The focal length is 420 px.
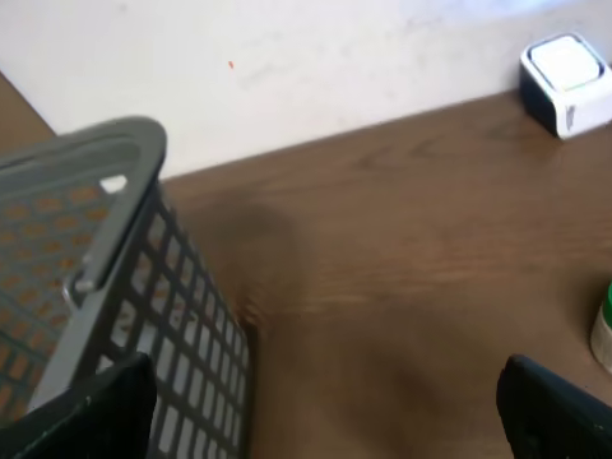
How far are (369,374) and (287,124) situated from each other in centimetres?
46.2

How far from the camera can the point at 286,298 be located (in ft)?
1.71

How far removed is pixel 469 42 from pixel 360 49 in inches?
6.54

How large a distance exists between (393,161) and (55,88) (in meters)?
0.57

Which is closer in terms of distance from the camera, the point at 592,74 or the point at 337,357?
the point at 337,357

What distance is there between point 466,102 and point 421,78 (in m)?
0.09

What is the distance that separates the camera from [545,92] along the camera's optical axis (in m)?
0.53

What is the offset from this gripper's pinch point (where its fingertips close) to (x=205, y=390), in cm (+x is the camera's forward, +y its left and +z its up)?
(23.2, 8.1, -9.3)

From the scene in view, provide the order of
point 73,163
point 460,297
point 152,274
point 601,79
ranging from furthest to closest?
point 601,79 > point 460,297 > point 73,163 > point 152,274

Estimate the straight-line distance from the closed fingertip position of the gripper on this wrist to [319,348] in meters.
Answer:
0.38

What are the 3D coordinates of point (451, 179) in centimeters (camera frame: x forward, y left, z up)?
(56.6, -20.3, 7.0)

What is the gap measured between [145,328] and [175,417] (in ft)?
0.21

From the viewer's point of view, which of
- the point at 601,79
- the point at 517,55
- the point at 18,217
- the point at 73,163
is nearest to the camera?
the point at 73,163

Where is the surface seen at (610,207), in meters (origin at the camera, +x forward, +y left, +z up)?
(0.455, -0.348, 0.026)

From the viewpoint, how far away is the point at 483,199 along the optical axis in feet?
1.72

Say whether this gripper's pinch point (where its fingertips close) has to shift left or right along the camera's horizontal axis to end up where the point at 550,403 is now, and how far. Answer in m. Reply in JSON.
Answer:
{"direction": "right", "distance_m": 0.041}

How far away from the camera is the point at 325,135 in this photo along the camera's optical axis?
0.74 metres

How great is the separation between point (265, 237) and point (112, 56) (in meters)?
0.37

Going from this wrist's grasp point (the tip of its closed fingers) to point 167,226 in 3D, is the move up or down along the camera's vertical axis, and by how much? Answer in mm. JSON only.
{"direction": "up", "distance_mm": 36}

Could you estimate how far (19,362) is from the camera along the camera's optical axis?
44.9cm

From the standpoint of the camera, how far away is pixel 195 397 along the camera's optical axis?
1.013ft

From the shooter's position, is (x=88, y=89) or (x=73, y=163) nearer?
(x=73, y=163)

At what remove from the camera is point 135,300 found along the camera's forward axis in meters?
0.25

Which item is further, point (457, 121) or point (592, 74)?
point (457, 121)

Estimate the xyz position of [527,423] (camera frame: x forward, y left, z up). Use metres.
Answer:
(0.080, -0.044, -0.039)

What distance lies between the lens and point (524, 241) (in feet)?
1.52

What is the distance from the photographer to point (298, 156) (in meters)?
0.72
